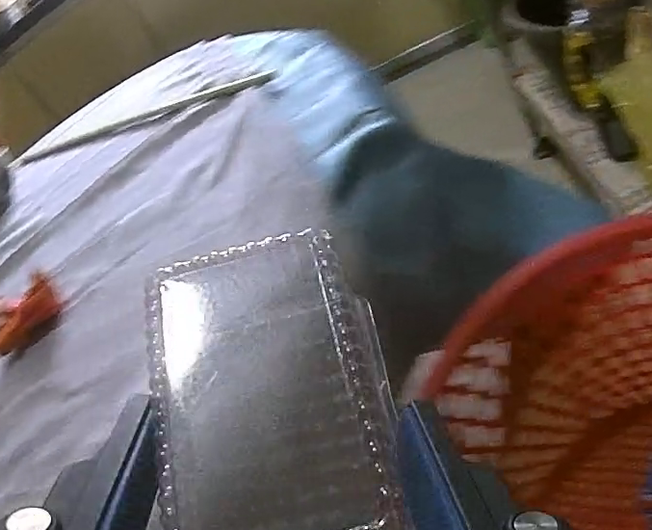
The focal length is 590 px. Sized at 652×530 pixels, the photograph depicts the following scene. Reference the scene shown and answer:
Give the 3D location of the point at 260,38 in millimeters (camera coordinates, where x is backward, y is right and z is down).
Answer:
(-619, -69, -250)

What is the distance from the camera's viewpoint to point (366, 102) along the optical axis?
1.272 feet

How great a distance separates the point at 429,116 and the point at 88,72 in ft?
3.285

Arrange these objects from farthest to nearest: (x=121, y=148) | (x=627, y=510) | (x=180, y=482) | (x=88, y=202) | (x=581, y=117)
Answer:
1. (x=581, y=117)
2. (x=121, y=148)
3. (x=88, y=202)
4. (x=627, y=510)
5. (x=180, y=482)

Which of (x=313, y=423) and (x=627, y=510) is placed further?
(x=627, y=510)

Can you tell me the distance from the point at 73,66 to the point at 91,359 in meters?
1.531

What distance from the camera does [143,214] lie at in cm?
44.6

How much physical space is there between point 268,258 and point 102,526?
0.224ft

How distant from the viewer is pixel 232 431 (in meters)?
0.106

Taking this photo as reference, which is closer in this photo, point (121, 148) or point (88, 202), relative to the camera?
point (88, 202)

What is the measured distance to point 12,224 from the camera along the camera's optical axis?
63.6 centimetres

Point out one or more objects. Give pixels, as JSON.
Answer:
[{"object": "clear plastic clamshell box", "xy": [275, 423]}]

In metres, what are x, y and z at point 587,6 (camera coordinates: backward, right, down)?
(-0.661, 0.345, -0.329)

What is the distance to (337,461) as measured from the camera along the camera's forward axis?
0.334 ft

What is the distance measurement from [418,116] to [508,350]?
1312mm

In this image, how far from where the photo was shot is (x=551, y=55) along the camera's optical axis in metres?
0.818

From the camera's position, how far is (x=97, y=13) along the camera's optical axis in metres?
1.499

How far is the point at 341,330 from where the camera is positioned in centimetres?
11.7
